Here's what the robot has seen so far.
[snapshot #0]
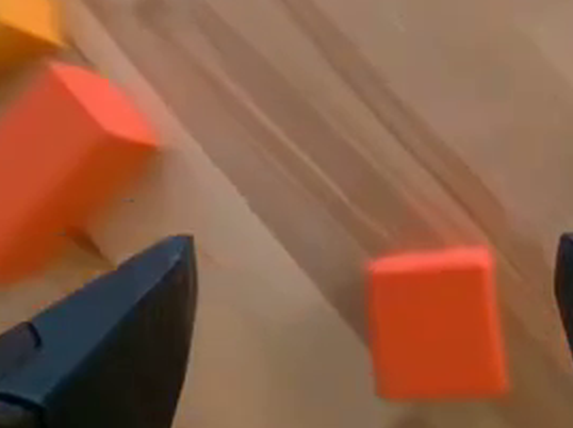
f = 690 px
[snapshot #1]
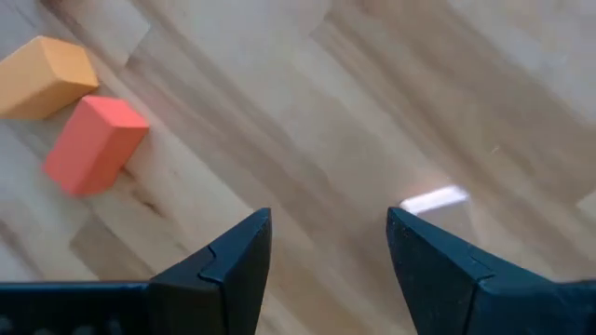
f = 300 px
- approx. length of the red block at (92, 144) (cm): 6.8
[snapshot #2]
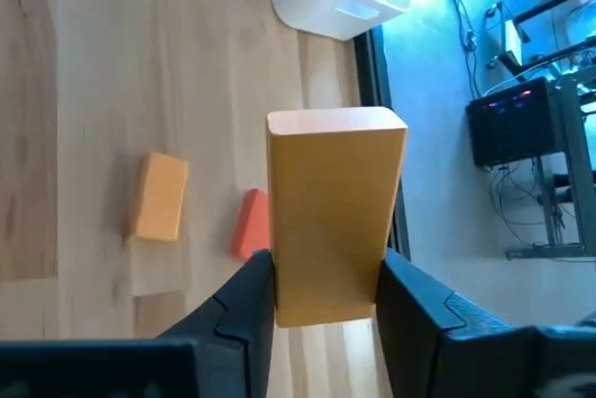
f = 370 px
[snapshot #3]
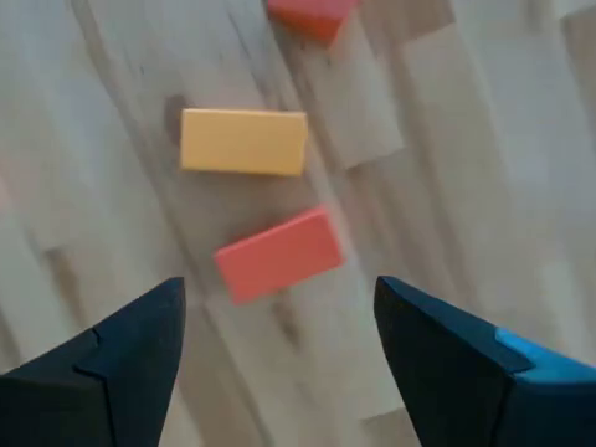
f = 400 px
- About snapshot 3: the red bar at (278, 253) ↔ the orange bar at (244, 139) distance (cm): 5.8
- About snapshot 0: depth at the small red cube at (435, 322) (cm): 16.6
